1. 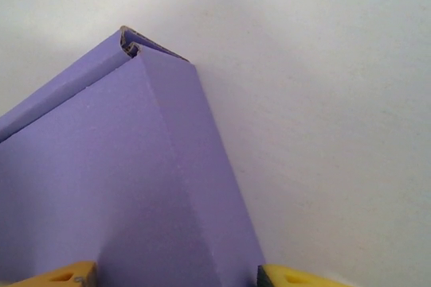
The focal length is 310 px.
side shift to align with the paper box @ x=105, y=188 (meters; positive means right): -0.022
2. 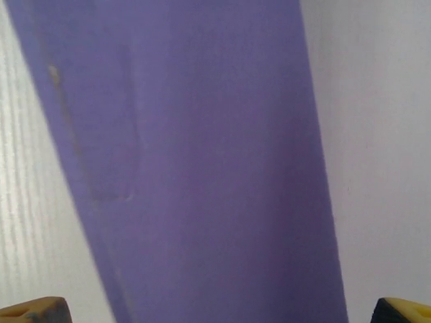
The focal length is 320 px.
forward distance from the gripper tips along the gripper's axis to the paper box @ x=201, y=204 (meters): 0.077
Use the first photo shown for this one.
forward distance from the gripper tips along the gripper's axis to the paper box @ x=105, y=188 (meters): 0.009
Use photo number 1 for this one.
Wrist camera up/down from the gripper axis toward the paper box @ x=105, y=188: up
